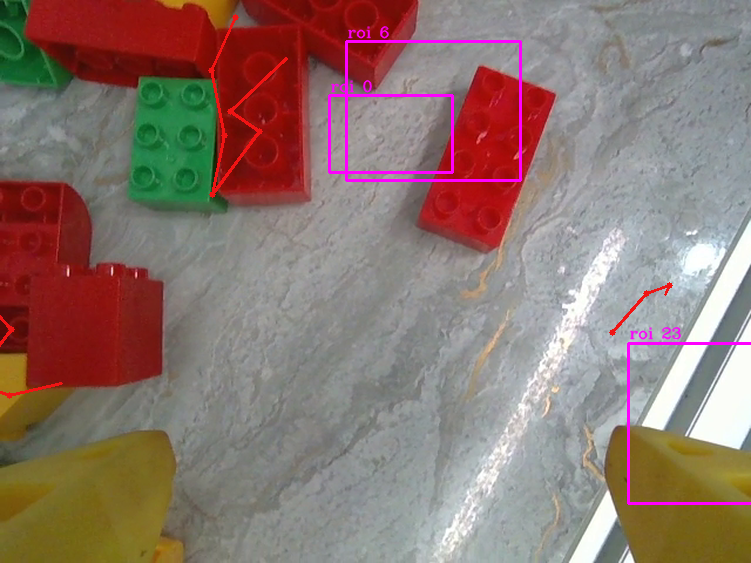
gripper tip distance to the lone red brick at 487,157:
4.7 inches
